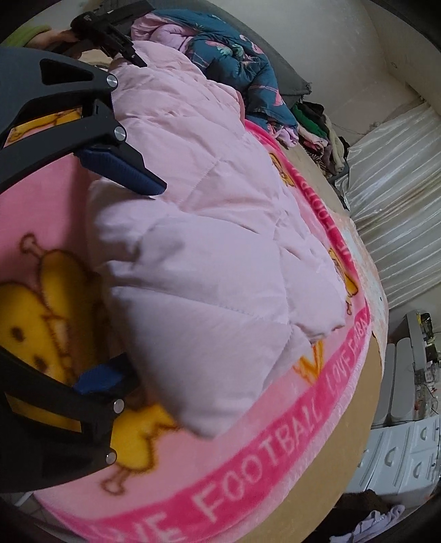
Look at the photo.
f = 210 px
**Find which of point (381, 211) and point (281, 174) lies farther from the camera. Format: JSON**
{"estimate": "point (381, 211)"}

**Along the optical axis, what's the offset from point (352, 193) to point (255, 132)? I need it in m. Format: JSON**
{"estimate_m": -1.52}

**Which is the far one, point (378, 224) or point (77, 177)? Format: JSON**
{"estimate": "point (378, 224)"}

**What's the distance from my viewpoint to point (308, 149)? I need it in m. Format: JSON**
{"estimate_m": 1.76}

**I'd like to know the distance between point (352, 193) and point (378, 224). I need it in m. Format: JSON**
{"estimate_m": 0.55}

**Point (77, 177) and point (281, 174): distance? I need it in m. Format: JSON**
{"estimate_m": 0.63}

